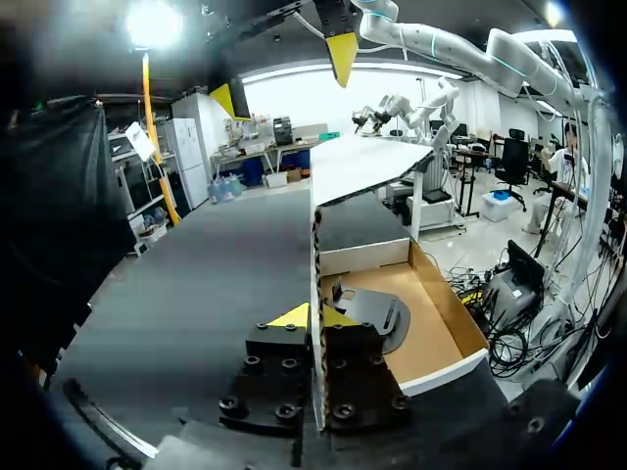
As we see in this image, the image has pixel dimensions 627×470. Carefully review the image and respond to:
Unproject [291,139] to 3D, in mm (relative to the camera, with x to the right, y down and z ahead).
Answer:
(-505, -1941, 4118)

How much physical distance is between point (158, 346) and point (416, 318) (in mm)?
322

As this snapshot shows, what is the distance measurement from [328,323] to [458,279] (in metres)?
1.451

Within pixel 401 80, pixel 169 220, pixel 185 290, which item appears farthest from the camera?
pixel 401 80

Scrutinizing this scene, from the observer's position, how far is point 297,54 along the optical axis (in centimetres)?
323.4

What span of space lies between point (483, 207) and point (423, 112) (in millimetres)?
1521

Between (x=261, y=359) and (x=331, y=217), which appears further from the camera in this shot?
(x=331, y=217)

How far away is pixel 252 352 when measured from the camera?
0.072 meters

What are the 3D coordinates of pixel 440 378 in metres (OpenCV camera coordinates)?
(0.080, 0.095, 0.089)

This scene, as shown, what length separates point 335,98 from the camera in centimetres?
405.0

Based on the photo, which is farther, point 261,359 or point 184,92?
point 184,92

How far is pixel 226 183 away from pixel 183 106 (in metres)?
2.536

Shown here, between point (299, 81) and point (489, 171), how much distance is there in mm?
5066

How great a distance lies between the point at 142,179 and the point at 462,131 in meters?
7.364

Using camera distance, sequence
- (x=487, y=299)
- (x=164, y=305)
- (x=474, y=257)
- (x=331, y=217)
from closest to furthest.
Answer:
(x=164, y=305) < (x=331, y=217) < (x=487, y=299) < (x=474, y=257)

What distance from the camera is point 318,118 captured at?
427.2 cm

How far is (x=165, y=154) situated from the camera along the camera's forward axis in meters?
2.863

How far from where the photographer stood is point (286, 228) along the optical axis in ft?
1.470

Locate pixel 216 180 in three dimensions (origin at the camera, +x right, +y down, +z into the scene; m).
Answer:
(-1.949, -0.976, 3.670)

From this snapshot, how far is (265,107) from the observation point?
415.6cm

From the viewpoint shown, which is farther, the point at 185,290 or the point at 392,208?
the point at 392,208

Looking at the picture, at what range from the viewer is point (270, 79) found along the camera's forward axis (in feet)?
12.626

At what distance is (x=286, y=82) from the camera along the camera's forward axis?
3.889m
